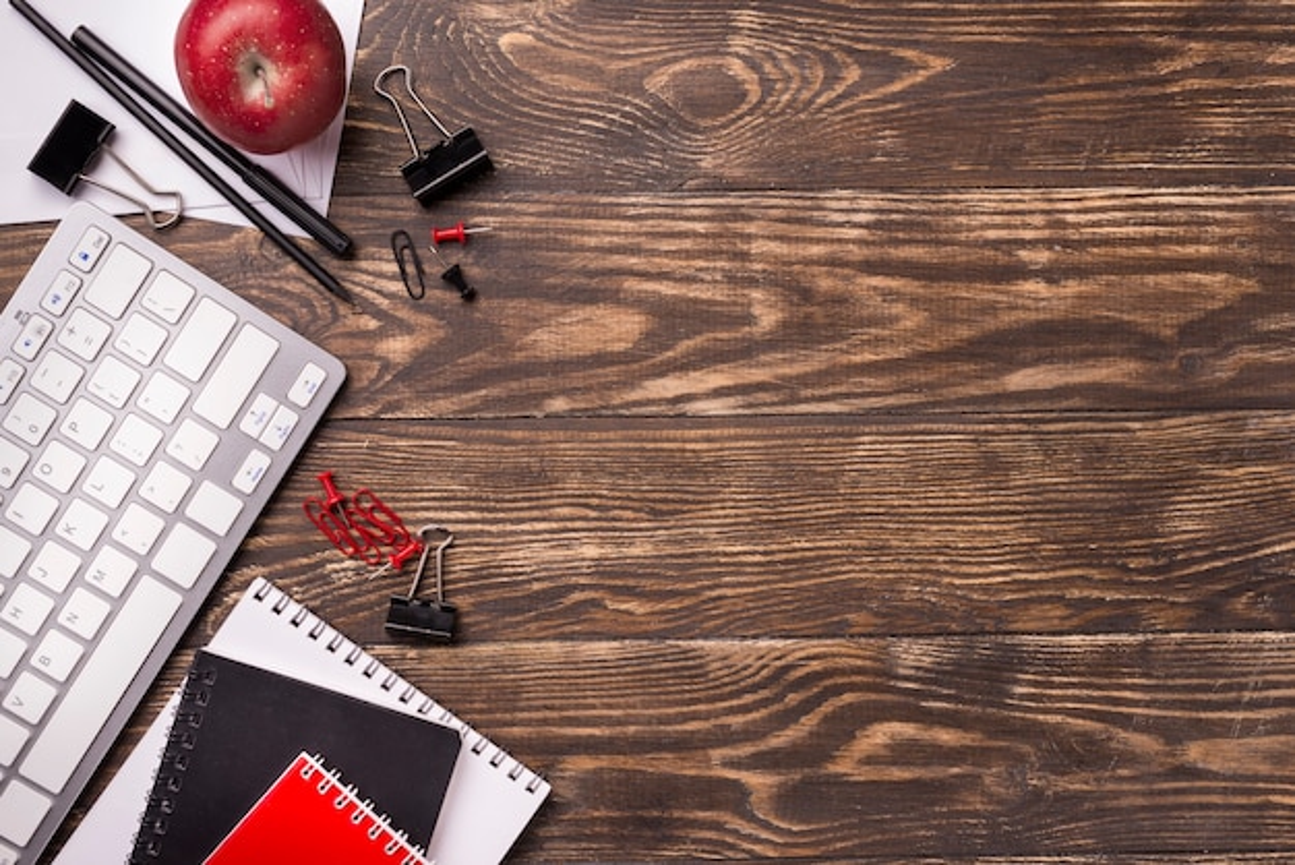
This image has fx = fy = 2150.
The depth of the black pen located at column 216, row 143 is 83.0 cm.
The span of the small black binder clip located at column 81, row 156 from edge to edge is 3.1 cm.
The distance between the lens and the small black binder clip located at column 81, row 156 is 82.5 cm.
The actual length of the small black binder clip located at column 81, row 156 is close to 5.9 cm.
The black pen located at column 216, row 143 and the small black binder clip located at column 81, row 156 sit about 5.1 cm from each other.
